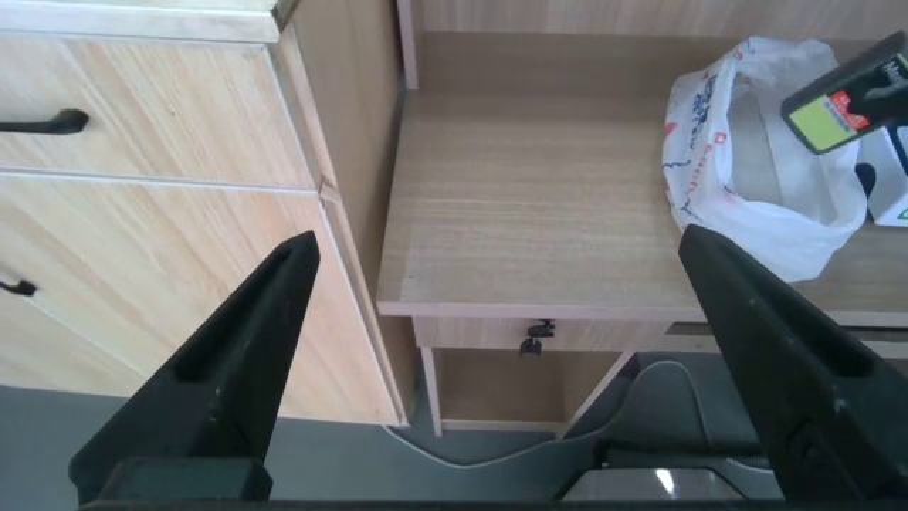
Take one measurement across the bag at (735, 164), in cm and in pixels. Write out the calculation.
Real span ≈ 20.3 cm
Edges: (665, 173), (857, 149)
Apparent span = √((857 - 665)² + (173 - 149)²) = 193 px
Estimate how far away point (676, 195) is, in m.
0.466
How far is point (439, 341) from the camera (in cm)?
55.2
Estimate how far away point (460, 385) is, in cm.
98.0
